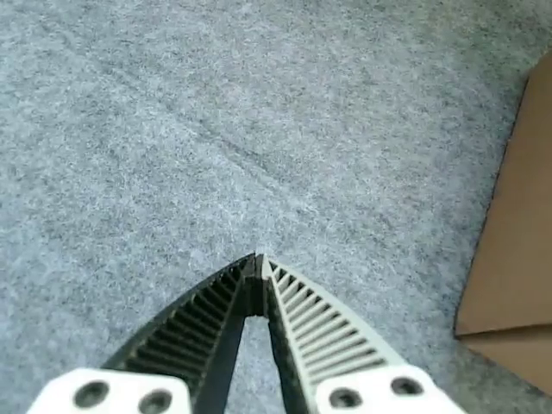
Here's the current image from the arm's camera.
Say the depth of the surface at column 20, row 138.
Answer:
17 centimeters
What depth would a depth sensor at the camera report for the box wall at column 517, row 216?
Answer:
17 centimeters
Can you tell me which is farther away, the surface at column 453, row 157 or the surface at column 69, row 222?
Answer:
the surface at column 453, row 157
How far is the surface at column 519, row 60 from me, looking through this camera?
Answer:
25 centimeters
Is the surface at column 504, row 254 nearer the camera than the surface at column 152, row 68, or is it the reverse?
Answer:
the surface at column 504, row 254
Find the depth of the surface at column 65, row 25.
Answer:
20 centimeters
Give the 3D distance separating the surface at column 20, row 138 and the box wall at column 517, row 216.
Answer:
22 centimeters
